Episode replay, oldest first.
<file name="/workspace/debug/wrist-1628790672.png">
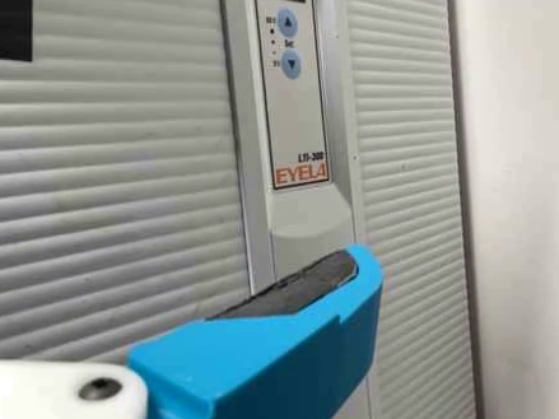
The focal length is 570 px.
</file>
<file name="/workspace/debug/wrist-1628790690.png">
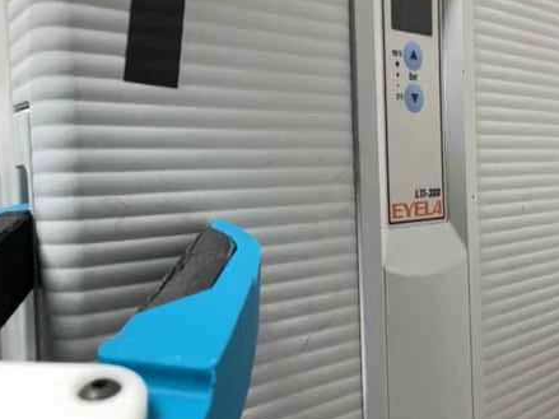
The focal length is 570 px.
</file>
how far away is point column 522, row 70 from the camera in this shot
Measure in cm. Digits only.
16.4
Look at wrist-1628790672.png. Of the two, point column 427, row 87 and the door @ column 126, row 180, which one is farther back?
point column 427, row 87
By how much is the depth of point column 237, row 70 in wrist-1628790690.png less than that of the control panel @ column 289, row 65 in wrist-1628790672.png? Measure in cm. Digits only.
2.6
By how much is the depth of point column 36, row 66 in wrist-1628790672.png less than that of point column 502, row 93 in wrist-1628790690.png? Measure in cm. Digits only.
4.8
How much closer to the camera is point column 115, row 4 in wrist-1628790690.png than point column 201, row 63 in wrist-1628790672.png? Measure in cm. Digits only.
2.6
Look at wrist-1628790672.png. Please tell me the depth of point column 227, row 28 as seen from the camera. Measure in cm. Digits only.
13.6
